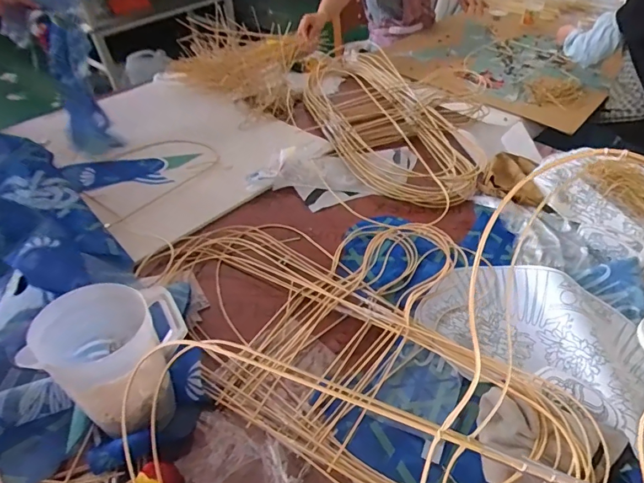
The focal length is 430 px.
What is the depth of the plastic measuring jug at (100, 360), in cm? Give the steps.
Opposite edges: (14, 359), (168, 359)
True size ~ 22.3 cm
Size in pixels = 168 - 14 = 154 px
Depth = focal length * true size / size in pixels = 430 * 22.3 / 154 = 62.3 cm
